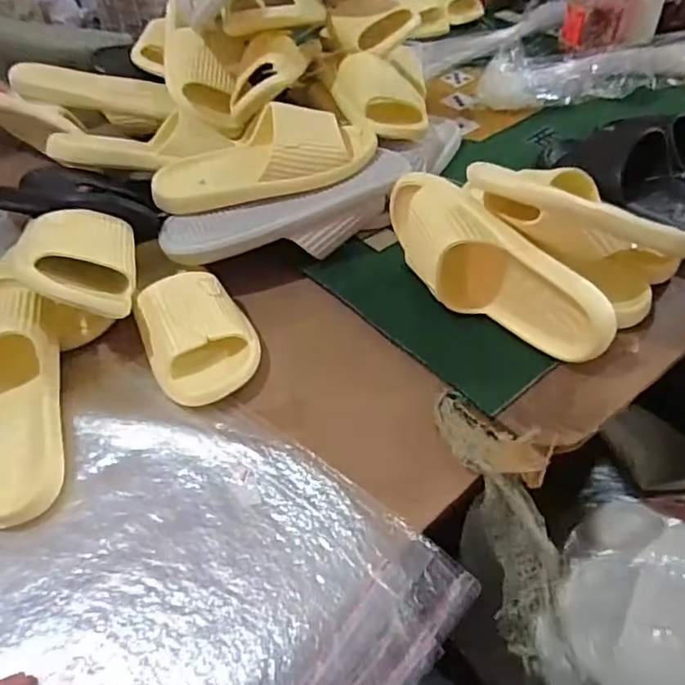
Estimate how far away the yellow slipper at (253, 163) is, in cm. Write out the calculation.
Edge pixels: (151, 179), (376, 135)
True size across the view ≈ 24.8 cm
Size in the image = √((376 - 151)² + (179 - 135)²) = 229 px
Focal length ≈ 600 px
Distance from the camera = focal length · true size / size in the image = 600 · 24.8 / 229 = 65.0 cm
